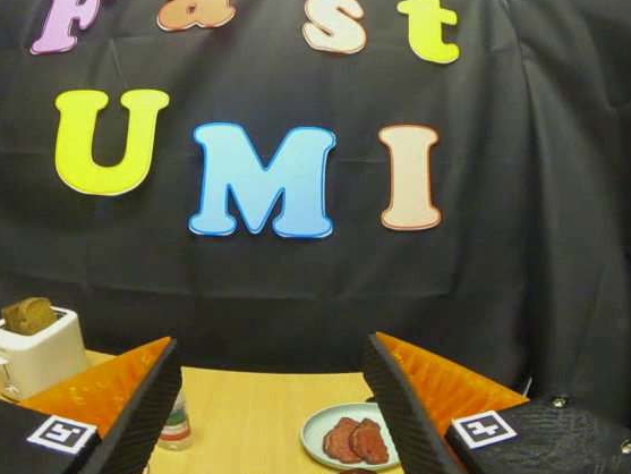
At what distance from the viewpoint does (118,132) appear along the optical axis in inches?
31.97

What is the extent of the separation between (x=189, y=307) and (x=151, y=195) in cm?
33.4

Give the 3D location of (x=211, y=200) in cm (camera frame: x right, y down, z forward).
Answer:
(-25.1, -9.8, 85.9)

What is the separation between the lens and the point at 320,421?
0.572 meters

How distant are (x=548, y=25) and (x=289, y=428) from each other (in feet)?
4.442

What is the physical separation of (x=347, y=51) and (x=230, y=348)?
37.29 inches

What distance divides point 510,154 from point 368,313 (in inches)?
24.33

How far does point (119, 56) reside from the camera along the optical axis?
79.1 centimetres

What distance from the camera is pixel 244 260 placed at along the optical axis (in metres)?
0.875

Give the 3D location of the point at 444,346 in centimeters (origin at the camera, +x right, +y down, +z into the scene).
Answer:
(34.8, 33.8, 89.8)

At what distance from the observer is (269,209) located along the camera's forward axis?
875mm

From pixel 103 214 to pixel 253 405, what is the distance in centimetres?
63.4

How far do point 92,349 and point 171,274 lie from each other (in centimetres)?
36.7

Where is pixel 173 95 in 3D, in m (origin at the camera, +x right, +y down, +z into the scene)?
(-0.363, -0.408, 0.831)

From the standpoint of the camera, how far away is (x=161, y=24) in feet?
2.630

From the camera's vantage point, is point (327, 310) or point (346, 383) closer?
point (346, 383)

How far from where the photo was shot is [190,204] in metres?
0.855

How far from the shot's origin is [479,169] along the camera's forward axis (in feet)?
2.981

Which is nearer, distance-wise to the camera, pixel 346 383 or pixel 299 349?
pixel 346 383

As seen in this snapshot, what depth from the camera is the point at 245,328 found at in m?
0.882
